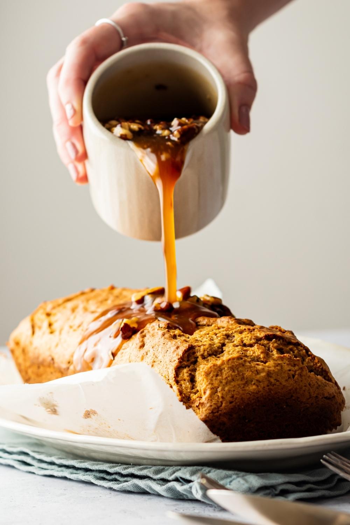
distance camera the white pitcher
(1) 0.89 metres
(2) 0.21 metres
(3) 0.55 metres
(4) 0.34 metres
3
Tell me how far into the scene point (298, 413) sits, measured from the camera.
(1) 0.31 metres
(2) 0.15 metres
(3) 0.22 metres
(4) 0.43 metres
4
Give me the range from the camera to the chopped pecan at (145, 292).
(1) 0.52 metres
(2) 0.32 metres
1
